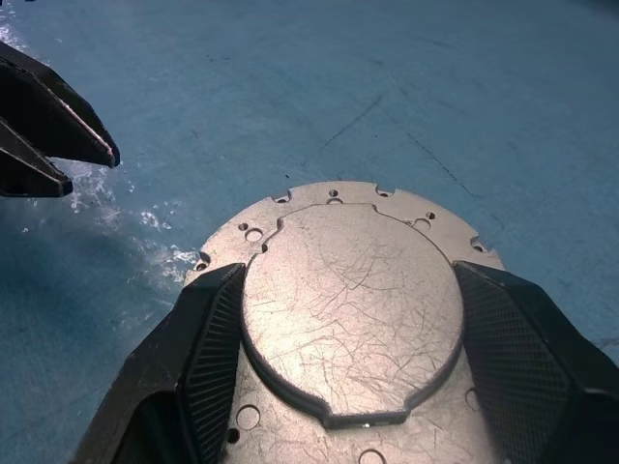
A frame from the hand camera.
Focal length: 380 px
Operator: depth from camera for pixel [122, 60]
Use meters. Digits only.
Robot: 0.242
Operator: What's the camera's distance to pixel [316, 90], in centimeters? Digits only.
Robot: 23.1
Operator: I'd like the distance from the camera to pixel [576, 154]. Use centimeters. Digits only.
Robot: 20.1
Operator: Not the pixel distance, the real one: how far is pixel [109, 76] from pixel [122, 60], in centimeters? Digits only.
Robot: 2.1
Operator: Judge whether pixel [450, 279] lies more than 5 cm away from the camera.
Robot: Yes
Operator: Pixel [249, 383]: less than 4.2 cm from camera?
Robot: No
